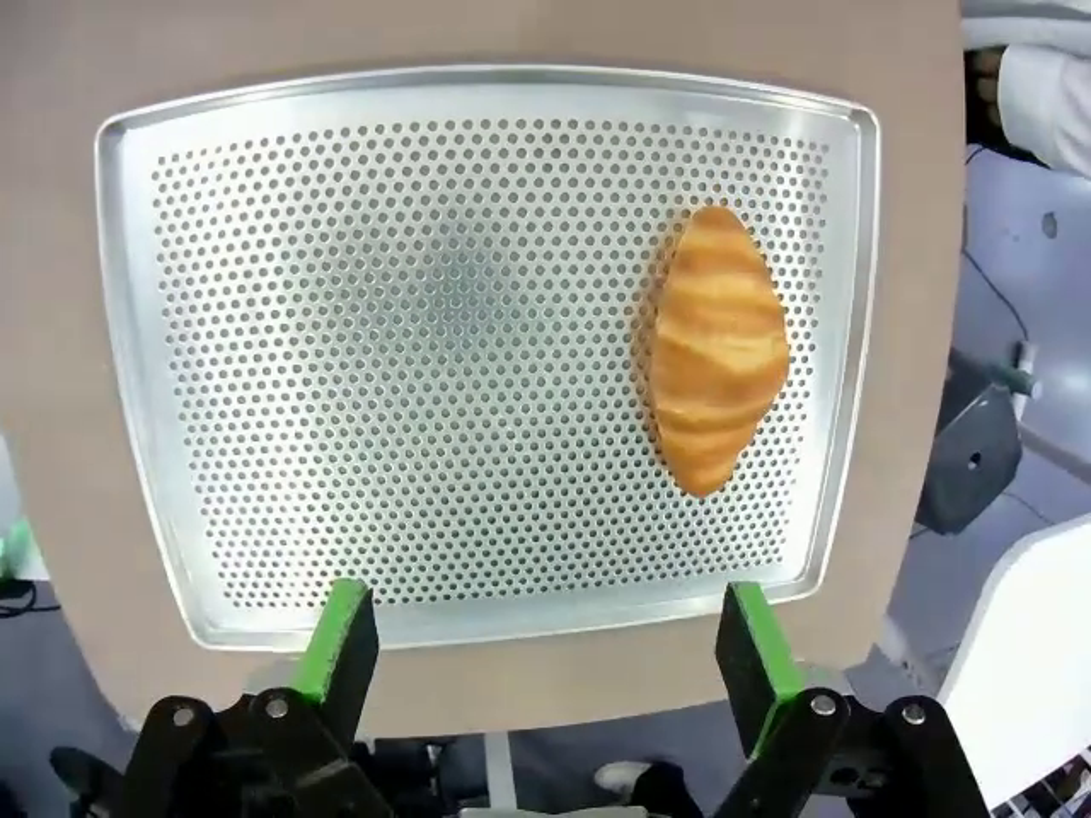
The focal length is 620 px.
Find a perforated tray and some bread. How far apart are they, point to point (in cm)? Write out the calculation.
Perforated tray: pixel (377, 276), depth ≈ 28.0 cm
Bread: pixel (718, 375), depth ≈ 27.2 cm
Gap across the image ≈ 16.5 cm
Depth gap = 28.0 − 27.2 = 0.8 cm
Straight-line distance = √(gap across the image² + depth gap²) = √(16.5² + 0.8²) = 16.5 cm
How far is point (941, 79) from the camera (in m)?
0.279
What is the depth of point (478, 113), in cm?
26.0
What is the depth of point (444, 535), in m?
0.333
